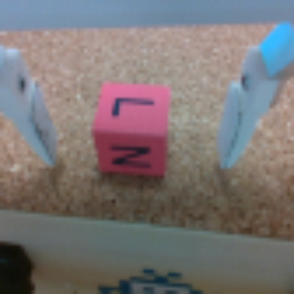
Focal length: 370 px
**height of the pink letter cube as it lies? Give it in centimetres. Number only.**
3.6

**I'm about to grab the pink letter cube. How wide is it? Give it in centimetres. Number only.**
3.3

